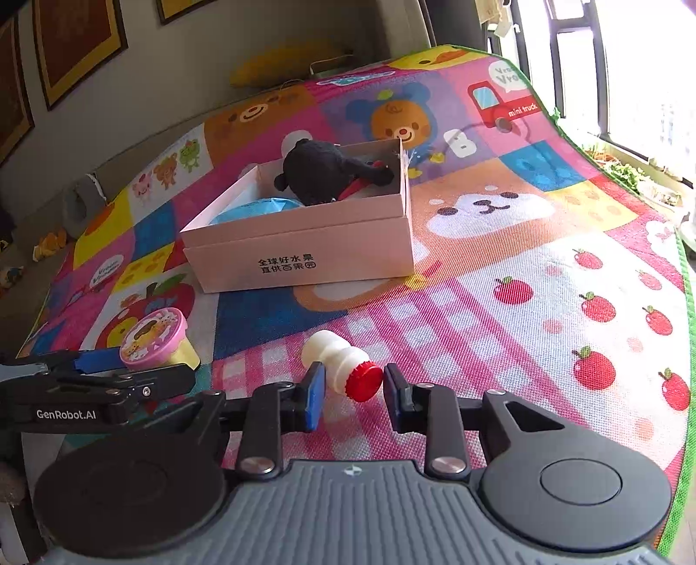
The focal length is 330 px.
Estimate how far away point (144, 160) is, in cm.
105.6
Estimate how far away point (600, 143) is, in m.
1.672
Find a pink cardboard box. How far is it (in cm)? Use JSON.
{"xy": [353, 238], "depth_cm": 23.8}
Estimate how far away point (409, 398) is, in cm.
9.9
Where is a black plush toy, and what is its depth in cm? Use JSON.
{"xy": [317, 171], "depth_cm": 31.8}
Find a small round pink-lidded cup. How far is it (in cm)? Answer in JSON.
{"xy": [158, 342], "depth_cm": 17.9}
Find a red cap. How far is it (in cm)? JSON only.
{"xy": [363, 381], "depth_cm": 13.4}
